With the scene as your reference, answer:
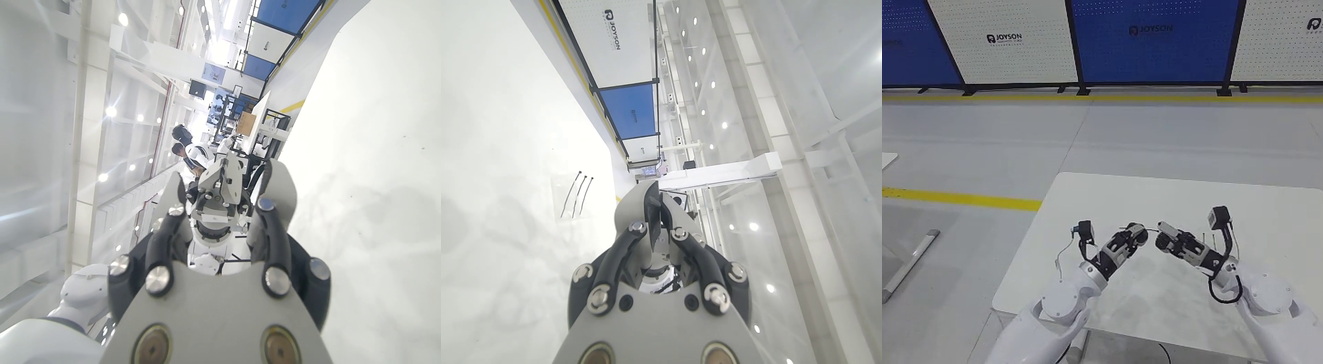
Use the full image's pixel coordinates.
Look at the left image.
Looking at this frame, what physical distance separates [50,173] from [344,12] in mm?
4646

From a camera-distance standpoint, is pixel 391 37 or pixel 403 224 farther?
pixel 391 37

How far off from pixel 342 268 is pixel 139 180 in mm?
5709

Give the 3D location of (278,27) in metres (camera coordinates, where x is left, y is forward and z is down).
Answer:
(-0.994, 2.784, -2.671)

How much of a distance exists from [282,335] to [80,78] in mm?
3732

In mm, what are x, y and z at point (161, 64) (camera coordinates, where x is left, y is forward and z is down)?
(1309, 3279, -2373)

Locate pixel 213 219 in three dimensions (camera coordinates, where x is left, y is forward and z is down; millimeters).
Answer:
(12, 212, 59)

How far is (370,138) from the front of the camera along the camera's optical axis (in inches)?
9.12

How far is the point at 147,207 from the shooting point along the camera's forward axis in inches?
216.68

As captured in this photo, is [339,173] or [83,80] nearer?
[339,173]

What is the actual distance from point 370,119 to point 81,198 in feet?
13.587

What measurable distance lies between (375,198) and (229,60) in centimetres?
623.0

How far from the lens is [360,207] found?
0.696 feet

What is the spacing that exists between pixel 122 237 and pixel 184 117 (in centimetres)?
437.6

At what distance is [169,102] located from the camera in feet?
16.486

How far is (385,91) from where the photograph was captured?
0.230m

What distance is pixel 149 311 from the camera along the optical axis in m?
0.050

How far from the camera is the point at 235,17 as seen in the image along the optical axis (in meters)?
4.756

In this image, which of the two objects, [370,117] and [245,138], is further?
[245,138]

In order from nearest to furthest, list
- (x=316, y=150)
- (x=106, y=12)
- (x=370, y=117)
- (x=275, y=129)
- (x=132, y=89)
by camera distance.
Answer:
(x=370, y=117)
(x=316, y=150)
(x=275, y=129)
(x=106, y=12)
(x=132, y=89)

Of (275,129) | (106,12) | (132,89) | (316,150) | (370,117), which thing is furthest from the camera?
(132,89)

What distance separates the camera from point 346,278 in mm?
199

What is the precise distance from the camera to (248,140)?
1.610 meters
